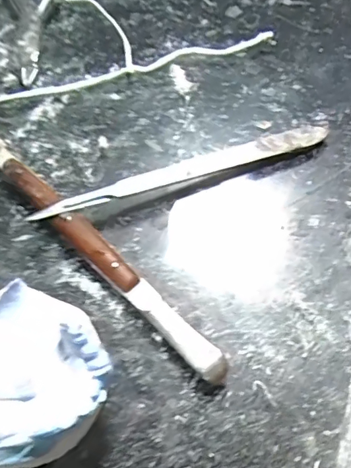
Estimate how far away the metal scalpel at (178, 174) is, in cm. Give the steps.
Endpoints: (39, 220), (325, 125)
True span: about 13.5 cm
Span in pixels = sqrt((325 - 39)^2 + (220 - 125)^2) = 301 px
Focal length: about 470 px
Depth = focal length * true span / span in pixels = 470 * 13.5 / 301 = 21.1 cm
